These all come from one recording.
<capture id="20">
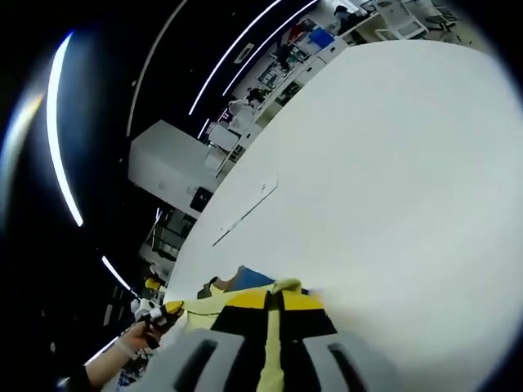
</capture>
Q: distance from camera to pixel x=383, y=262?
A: roughly 9.1 centimetres
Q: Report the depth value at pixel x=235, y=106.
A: roughly 359.9 centimetres
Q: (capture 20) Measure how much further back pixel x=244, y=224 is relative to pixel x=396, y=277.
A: roughly 27.0 centimetres
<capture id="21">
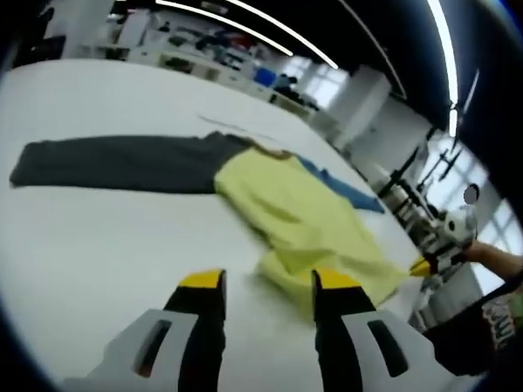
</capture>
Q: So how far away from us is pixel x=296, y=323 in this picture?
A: roughly 14.7 centimetres
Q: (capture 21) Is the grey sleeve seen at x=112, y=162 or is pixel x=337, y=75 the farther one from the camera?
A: pixel x=337, y=75
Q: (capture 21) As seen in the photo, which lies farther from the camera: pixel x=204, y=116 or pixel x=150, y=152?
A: pixel x=204, y=116
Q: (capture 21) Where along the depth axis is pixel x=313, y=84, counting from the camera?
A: roughly 477.6 centimetres
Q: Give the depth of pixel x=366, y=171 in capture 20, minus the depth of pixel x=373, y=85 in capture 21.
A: -297.8 centimetres
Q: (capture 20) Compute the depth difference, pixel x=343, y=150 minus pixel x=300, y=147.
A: roughly -11.9 centimetres
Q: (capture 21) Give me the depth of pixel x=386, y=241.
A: roughly 40.4 centimetres
